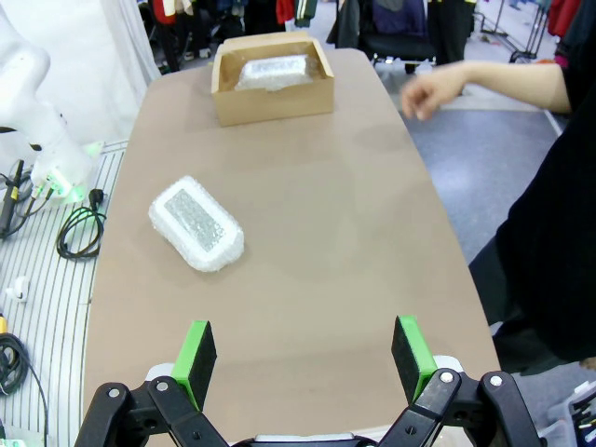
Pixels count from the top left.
greater camera distance (the tan cardboard box at (271, 101), the point at (172, 334)): tan cardboard box at (271, 101)
depth gap the point at (96, 26) vs the point at (320, 295) (inches): 31.9
Euclidean distance the point at (87, 91) to the tan cardboard box at (271, 101) (inches): 63.0
nearer the camera, the point at (142, 170) or the point at (87, 91): point at (142, 170)
